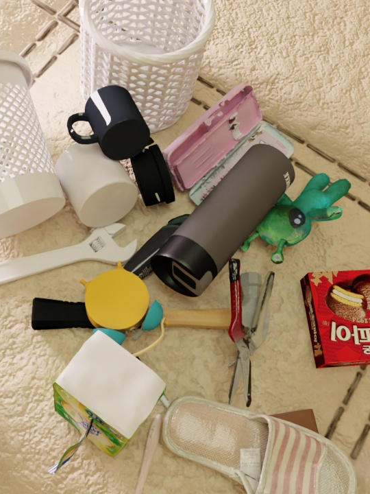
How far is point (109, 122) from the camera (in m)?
0.834
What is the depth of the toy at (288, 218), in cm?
94.8
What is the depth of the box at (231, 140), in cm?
98.6
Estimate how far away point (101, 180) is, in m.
0.864
